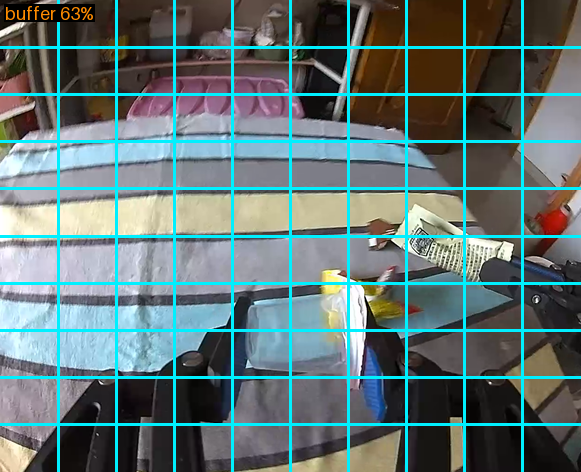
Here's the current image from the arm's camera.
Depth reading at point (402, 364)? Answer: 2.9 inches.
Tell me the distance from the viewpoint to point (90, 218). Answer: 7.9 inches.
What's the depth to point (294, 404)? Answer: 5.5 inches.
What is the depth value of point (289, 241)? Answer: 8.7 inches.
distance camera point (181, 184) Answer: 9.7 inches.
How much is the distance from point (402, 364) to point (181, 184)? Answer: 9.1 inches.
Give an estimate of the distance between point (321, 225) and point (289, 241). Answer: 1.3 inches.
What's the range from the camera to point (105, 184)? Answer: 9.1 inches.
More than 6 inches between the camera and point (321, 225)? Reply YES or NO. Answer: YES.
